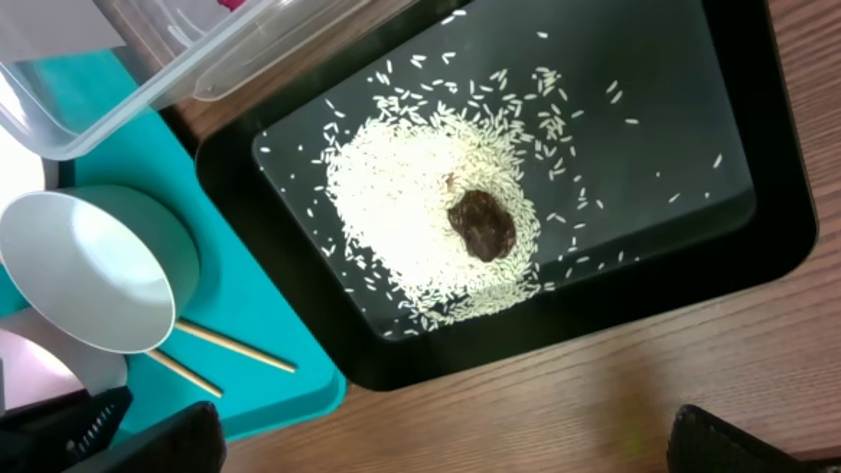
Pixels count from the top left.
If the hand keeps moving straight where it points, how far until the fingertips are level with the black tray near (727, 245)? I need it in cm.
15.9 centimeters
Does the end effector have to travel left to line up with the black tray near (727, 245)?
nope
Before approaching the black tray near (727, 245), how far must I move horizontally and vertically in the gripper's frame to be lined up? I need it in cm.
right: 15.2 centimeters, then down: 2.7 centimeters
